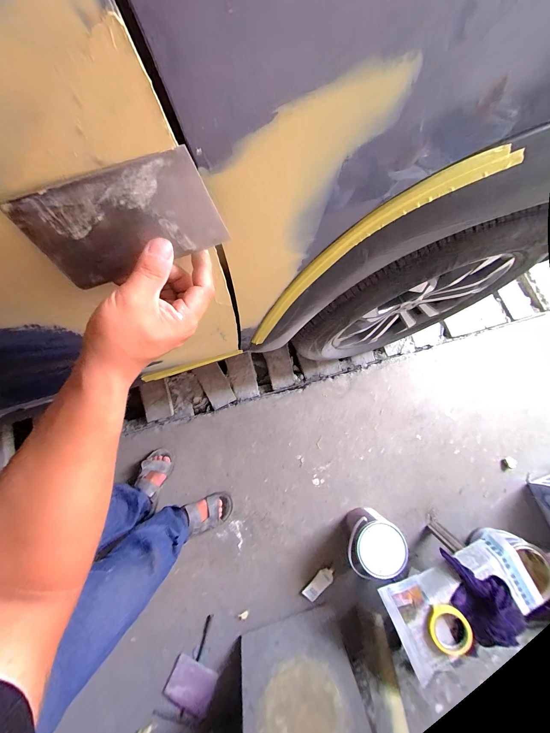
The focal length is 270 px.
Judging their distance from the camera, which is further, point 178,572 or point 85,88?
point 178,572

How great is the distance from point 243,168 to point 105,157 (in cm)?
9.3

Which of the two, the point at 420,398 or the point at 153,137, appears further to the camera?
the point at 420,398

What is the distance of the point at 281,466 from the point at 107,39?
104.3cm

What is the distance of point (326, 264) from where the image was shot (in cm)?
35.1

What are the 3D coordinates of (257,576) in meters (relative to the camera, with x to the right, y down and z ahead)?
(-0.062, 0.734, 0.933)

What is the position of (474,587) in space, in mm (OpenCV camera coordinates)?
(516, 573, 690)

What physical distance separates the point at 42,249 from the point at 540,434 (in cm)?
155.3

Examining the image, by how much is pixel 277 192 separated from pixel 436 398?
1.145m

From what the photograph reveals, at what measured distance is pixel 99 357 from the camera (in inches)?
8.08

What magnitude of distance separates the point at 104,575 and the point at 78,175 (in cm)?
65.3

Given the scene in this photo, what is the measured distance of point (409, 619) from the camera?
68.2cm

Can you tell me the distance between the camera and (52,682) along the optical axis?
0.375m

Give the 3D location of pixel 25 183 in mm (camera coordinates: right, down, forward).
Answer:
(-156, -114, 167)

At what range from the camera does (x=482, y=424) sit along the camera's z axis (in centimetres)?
114.4

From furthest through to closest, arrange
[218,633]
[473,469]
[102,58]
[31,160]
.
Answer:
[473,469]
[218,633]
[31,160]
[102,58]

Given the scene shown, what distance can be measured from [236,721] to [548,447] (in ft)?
4.501

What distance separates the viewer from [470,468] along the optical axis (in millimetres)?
1051

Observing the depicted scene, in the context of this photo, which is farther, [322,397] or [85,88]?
[322,397]

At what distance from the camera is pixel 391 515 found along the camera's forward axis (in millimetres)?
946

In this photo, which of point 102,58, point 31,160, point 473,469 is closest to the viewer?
point 102,58

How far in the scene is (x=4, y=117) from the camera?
0.143 m

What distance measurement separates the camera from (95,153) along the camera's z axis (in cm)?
16.5
